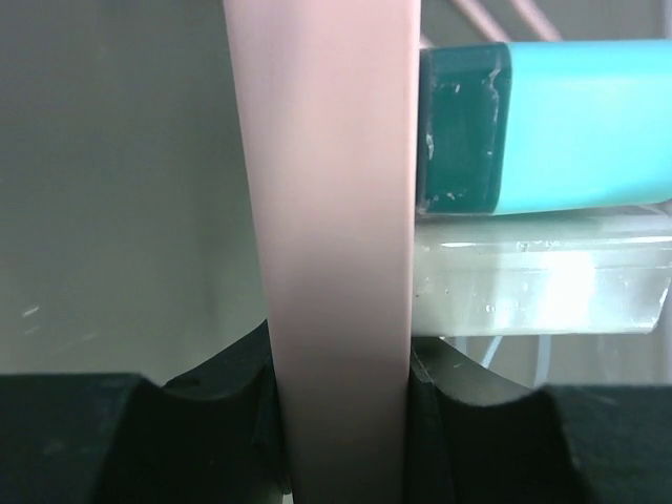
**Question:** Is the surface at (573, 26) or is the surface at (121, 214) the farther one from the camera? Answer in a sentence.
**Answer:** Of the pair the surface at (573, 26) and the surface at (121, 214), the one farther out is the surface at (573, 26).

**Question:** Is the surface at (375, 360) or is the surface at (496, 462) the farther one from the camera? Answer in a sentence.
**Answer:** Of the pair the surface at (375, 360) and the surface at (496, 462), the one farther out is the surface at (375, 360).

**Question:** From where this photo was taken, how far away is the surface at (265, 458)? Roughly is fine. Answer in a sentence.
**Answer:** From where the picture was taken, the surface at (265, 458) is about 3 in away.

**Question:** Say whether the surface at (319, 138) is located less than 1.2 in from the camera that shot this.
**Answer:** No.

